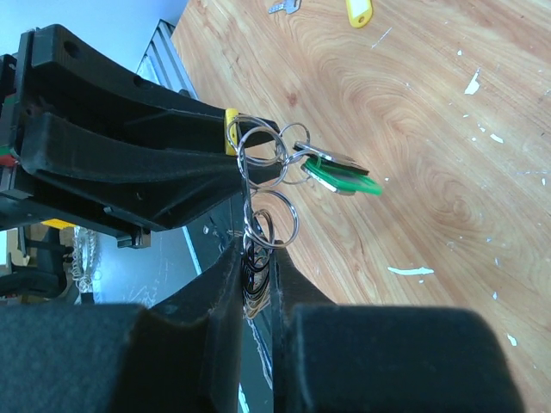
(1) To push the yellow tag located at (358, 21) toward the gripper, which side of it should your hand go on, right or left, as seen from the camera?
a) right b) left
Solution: a
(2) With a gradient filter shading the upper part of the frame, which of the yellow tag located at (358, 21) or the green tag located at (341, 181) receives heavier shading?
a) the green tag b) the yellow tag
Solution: b
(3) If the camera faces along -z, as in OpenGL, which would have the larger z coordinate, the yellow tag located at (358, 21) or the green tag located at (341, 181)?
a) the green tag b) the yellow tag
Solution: a
